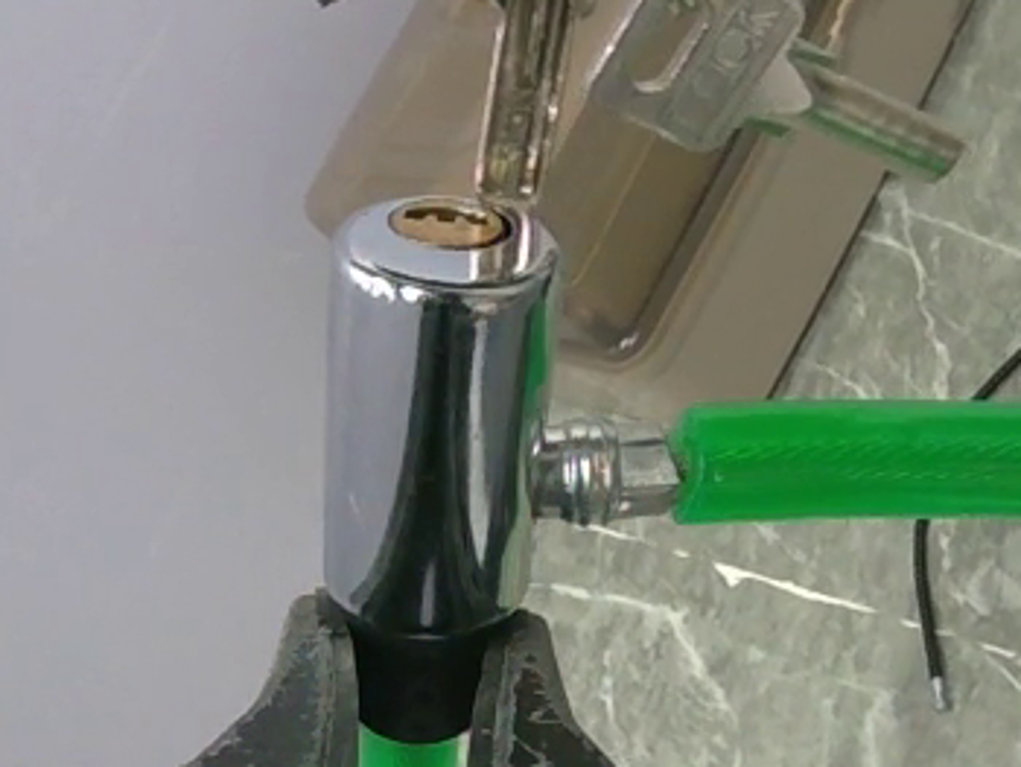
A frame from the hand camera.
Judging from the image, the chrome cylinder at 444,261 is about 1.7 inches long.
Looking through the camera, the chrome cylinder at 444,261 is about 4.4 inches away.
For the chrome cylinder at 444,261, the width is 0.8 inches.
